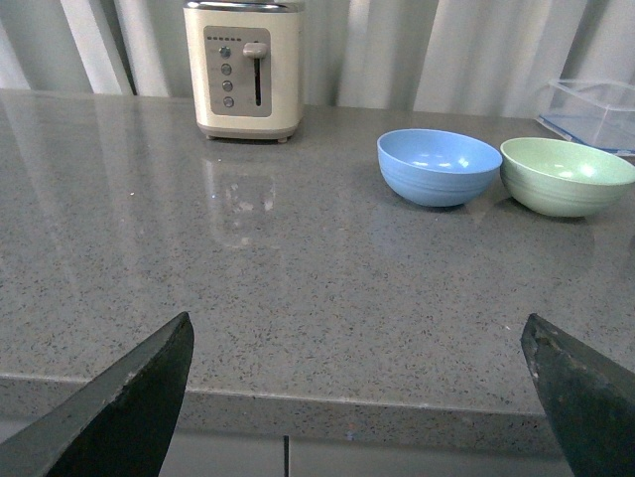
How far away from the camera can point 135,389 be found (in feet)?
0.24

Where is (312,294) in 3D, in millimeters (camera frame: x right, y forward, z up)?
(-4, 301, -38)

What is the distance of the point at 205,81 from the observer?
0.52 m

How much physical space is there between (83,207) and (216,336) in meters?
0.24

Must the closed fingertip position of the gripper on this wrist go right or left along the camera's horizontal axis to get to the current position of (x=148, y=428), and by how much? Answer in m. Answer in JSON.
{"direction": "left", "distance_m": 0.043}

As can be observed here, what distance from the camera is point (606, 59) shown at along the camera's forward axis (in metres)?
0.72

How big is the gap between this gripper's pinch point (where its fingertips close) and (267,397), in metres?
0.15

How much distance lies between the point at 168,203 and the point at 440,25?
1.897ft

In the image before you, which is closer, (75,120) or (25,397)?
(25,397)

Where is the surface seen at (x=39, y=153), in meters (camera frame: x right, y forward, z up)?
(-0.373, 0.525, 0.122)

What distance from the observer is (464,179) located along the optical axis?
0.38 meters

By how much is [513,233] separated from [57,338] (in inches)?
15.65

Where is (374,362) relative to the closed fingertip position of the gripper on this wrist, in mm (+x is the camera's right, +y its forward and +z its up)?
(27, 147, -53)

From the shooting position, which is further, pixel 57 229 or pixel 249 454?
pixel 57 229

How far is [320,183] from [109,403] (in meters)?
0.42

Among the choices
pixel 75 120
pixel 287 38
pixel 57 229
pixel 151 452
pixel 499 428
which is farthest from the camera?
pixel 75 120

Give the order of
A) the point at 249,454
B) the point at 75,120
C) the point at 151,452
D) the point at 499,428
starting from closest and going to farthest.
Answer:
1. the point at 151,452
2. the point at 499,428
3. the point at 249,454
4. the point at 75,120

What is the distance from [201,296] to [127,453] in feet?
0.75

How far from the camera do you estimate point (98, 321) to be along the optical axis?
268 millimetres

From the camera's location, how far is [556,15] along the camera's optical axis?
67.9 centimetres

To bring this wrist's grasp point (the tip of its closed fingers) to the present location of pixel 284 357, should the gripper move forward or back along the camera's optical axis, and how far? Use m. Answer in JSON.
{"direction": "forward", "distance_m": 0.147}

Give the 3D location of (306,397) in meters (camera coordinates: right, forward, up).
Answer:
(-0.007, 0.226, -0.087)

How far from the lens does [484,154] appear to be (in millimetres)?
440

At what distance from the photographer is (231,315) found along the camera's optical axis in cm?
27.9

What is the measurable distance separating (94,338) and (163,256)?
96 mm

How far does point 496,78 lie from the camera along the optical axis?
29.88 inches

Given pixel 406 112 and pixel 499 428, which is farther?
pixel 406 112
